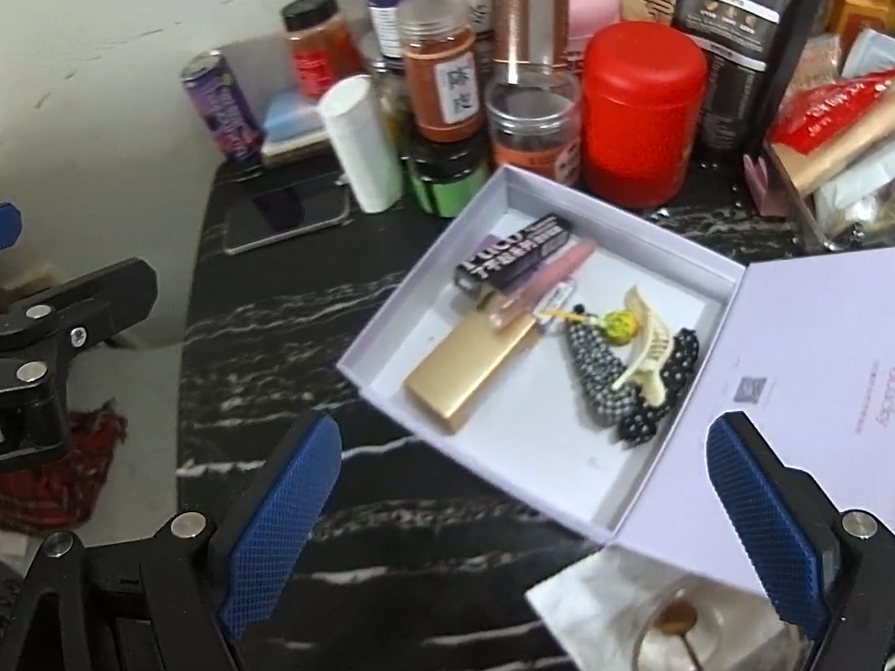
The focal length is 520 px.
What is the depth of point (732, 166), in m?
0.494
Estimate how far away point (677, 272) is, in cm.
41.6
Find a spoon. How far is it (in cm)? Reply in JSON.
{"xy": [675, 617], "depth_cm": 26.9}
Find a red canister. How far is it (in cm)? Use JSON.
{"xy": [643, 109], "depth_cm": 37.4}
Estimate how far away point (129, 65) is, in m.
0.435
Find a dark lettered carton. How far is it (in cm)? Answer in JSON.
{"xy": [519, 250], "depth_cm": 40.1}
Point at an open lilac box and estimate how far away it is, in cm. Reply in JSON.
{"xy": [603, 453], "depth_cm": 35.3}
